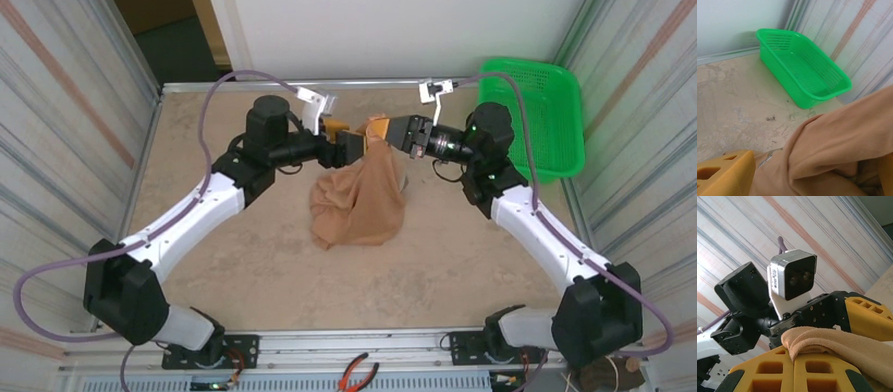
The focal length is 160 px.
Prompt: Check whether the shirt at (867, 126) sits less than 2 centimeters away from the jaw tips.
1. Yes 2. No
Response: 2. No

